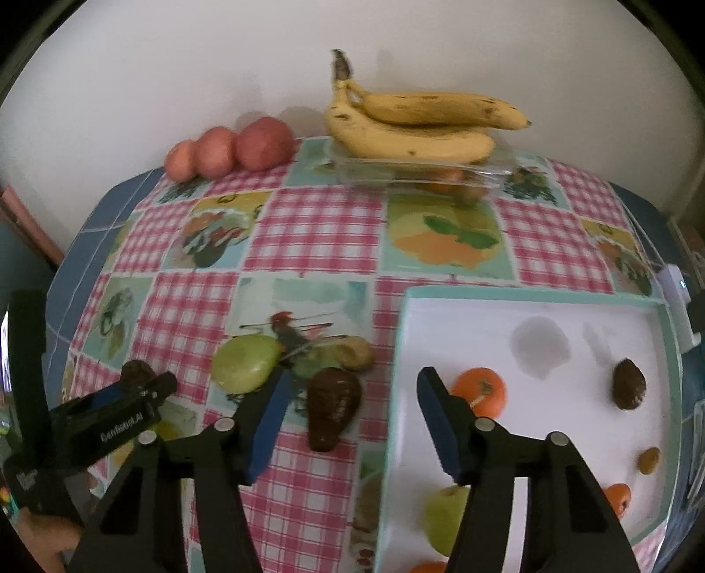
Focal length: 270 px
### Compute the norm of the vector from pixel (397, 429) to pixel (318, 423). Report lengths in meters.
0.050 m

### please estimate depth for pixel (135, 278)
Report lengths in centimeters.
25.8 cm

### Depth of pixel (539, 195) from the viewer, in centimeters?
25.3 cm

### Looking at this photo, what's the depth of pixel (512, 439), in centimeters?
6.7 cm

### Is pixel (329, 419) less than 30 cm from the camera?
yes

